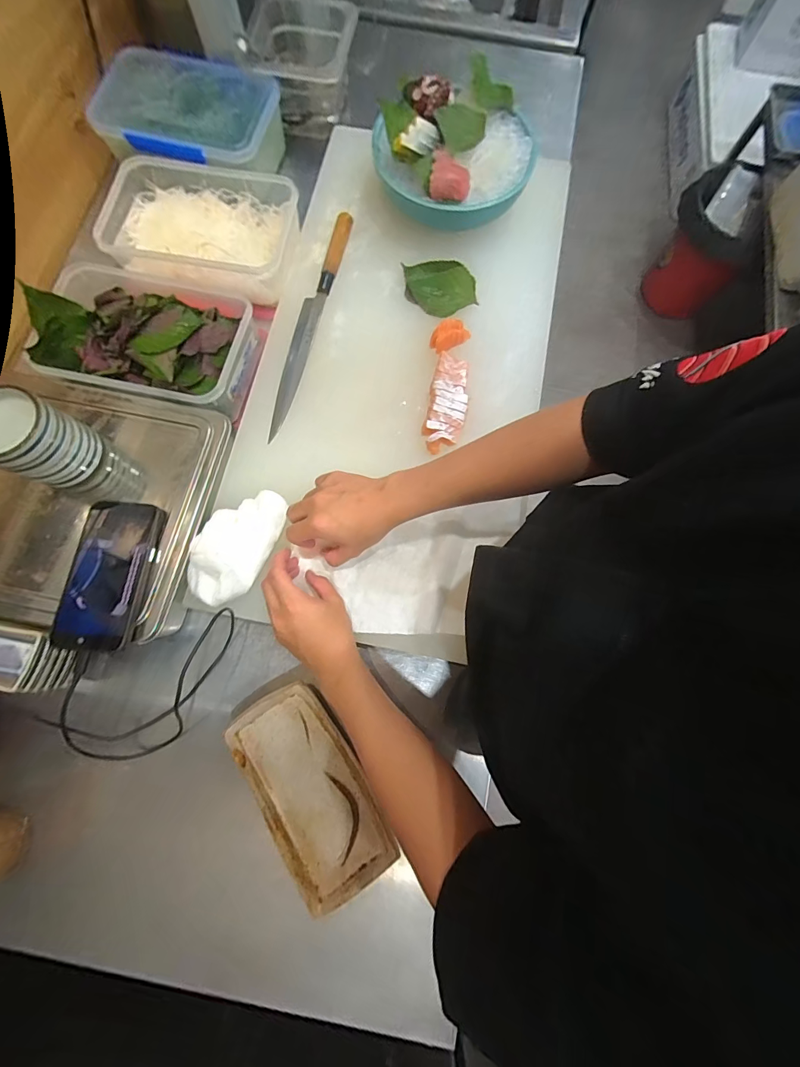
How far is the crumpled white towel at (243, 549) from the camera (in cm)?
44.3
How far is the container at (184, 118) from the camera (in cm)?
59.7
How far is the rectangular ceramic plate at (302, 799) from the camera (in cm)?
42.1
